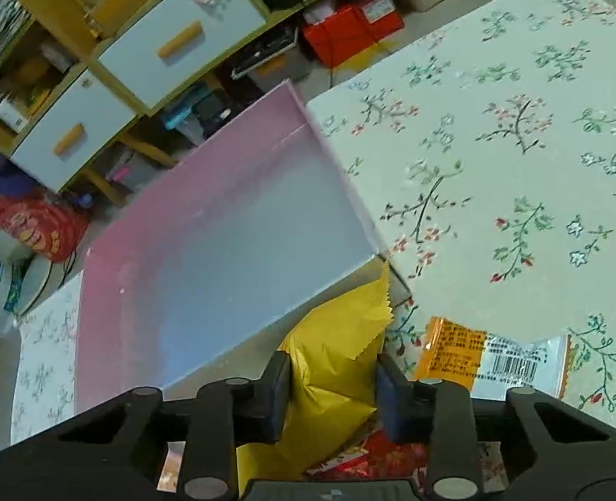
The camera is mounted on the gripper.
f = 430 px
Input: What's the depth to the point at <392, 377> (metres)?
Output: 0.108 metres
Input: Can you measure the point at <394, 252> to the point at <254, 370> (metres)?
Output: 0.105 metres
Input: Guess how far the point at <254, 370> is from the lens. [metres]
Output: 0.233 metres
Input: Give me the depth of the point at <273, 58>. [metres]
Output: 0.977 metres
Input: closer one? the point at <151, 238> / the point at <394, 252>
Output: the point at <394, 252>
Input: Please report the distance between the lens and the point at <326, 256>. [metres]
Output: 0.272 metres
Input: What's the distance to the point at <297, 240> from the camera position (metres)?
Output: 0.293 metres
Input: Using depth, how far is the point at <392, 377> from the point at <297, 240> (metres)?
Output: 0.192 metres
